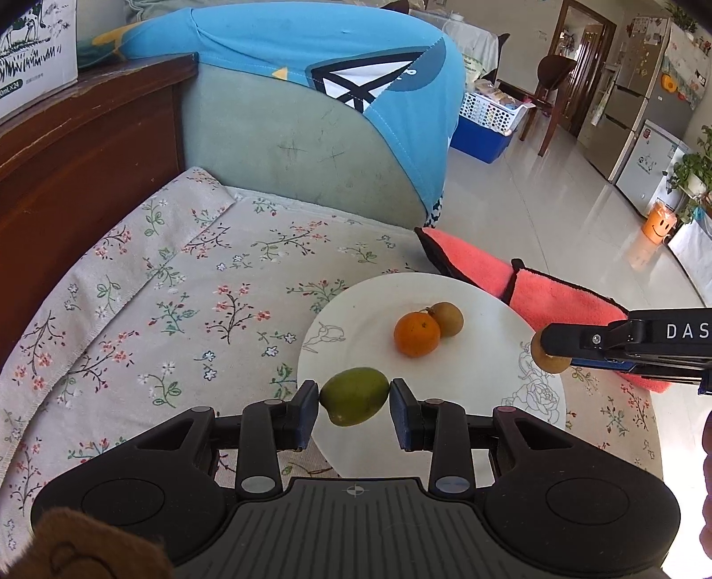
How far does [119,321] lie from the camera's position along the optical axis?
0.226 meters

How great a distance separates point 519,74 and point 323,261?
2.862m

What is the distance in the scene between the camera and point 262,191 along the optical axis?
1.243 feet

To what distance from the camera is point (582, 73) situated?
3012 mm

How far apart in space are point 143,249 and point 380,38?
297 millimetres

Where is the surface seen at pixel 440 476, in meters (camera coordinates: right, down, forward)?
(0.018, 0.037, 0.065)

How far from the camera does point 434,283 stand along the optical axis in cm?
28.9

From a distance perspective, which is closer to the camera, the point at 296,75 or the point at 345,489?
the point at 345,489

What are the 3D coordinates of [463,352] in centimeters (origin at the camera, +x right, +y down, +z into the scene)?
(8.5, 3.5, 25.3)

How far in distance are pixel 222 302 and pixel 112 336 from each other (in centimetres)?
10.1

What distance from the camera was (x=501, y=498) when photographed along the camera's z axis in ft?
0.172

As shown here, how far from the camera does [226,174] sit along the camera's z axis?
14.44 inches

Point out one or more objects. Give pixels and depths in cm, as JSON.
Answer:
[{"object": "green mango", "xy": [354, 395], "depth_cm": 14.2}, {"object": "orange", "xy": [417, 334], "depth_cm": 23.0}, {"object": "white plate", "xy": [485, 307], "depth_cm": 28.0}]

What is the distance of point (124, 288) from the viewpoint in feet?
0.768

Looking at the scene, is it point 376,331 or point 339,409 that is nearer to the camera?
point 339,409

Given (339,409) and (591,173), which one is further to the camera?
(591,173)

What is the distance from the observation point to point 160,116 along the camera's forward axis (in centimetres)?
26.9

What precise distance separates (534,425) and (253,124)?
375 millimetres
